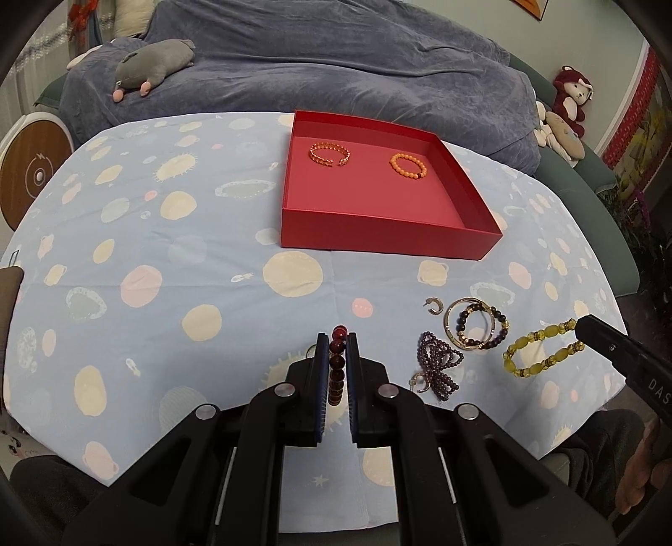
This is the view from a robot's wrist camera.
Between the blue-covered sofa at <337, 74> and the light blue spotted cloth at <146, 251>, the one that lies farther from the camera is the blue-covered sofa.
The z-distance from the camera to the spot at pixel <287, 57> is 86.2 cm.
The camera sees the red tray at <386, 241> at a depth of 24.6 cm.
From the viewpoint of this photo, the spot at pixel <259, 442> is 5.5 cm away.
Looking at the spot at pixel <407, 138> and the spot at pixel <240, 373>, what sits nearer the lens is the spot at pixel <240, 373>.
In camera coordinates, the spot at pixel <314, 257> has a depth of 24.6 cm.
